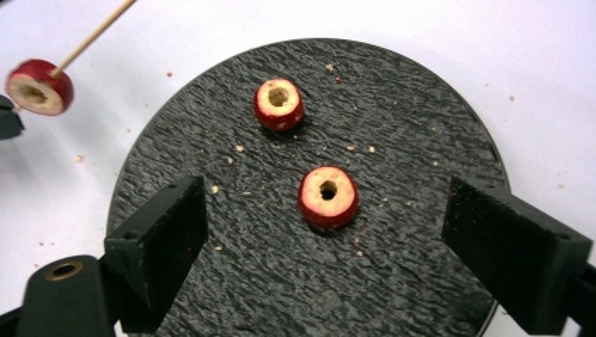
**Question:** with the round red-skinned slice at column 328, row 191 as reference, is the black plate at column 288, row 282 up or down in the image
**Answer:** down

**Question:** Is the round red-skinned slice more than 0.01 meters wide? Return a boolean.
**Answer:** true

